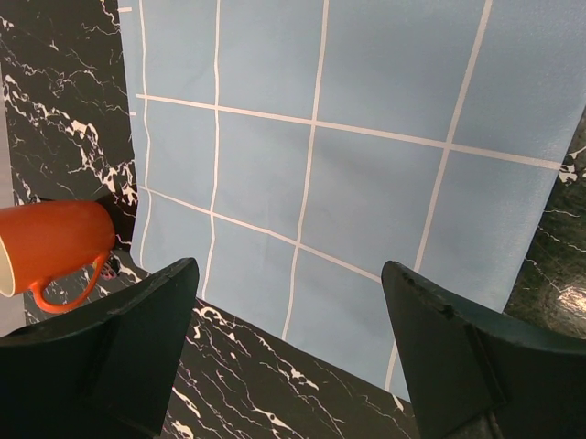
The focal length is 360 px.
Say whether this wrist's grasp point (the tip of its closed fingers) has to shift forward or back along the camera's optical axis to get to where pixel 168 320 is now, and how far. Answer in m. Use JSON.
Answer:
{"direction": "back", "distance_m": 0.035}

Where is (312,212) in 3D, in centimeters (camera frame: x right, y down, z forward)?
(1.2, -0.7, 23.7)

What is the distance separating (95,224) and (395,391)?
327 millimetres

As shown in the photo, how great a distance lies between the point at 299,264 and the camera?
253mm

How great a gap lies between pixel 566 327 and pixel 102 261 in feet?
1.310

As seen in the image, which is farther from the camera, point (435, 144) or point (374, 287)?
point (374, 287)

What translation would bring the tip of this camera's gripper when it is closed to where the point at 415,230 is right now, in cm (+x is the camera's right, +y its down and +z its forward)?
(7.0, -1.5, 5.3)

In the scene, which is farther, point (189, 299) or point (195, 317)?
point (195, 317)

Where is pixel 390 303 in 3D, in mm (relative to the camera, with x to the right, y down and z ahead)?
(38, 32, 142)

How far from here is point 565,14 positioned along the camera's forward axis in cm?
14.6

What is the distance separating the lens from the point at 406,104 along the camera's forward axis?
18.8cm

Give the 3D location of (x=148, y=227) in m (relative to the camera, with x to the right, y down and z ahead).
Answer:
(-0.139, 0.004, 0.340)

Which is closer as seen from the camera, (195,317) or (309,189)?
(309,189)

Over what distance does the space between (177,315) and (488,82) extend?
171 mm

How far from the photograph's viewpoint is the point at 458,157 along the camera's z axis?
0.595 feet

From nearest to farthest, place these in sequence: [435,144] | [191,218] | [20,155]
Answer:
[435,144] < [191,218] < [20,155]

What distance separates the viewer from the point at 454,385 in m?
0.086

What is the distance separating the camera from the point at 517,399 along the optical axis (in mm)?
63

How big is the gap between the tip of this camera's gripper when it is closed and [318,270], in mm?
99

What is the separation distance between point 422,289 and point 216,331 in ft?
0.874

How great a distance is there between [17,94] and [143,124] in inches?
10.06

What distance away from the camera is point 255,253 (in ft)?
0.909

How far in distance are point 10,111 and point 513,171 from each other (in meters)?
0.573

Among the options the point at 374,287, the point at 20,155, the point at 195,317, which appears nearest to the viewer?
the point at 374,287

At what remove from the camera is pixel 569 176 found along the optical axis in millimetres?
161

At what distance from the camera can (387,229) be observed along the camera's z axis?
210 mm

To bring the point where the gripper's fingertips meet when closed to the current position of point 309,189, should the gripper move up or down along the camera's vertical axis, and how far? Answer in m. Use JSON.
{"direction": "up", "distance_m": 0.041}
